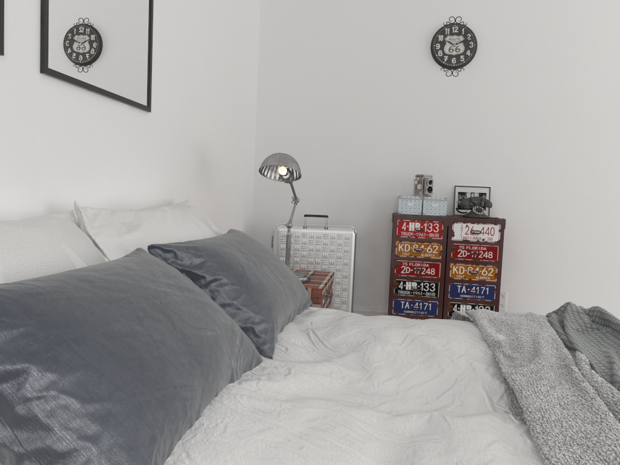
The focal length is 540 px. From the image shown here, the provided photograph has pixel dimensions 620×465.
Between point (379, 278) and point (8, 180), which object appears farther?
point (379, 278)

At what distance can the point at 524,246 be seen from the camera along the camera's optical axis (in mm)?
3894

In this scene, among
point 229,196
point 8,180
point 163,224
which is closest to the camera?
point 8,180

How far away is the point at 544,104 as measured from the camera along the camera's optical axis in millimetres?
3815

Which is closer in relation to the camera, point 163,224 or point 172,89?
point 163,224

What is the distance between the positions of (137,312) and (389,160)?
10.4 feet

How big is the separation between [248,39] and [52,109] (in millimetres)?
2390

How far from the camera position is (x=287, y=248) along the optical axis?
306 cm

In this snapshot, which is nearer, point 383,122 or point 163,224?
point 163,224

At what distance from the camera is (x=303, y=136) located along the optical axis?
4072 mm

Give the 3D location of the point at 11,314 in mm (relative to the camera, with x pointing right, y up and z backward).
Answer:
(-452, -124, -814)

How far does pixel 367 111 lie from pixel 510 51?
1081 mm

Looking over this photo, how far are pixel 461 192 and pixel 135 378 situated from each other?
340cm

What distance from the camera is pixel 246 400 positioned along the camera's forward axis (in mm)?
1138

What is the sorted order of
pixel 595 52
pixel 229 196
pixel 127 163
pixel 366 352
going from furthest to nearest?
pixel 595 52 → pixel 229 196 → pixel 127 163 → pixel 366 352

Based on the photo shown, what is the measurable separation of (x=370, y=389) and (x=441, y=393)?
0.20m

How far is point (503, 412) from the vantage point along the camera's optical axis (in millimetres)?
1367

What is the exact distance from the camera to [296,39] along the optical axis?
4.04m

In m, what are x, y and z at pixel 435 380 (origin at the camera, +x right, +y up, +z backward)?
(0.37, -0.43, -1.57)

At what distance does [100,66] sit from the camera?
1874mm

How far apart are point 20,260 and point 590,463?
1.16 m

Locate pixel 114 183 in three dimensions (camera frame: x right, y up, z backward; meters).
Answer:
(-0.74, 0.19, -2.03)

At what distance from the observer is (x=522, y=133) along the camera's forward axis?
12.6ft
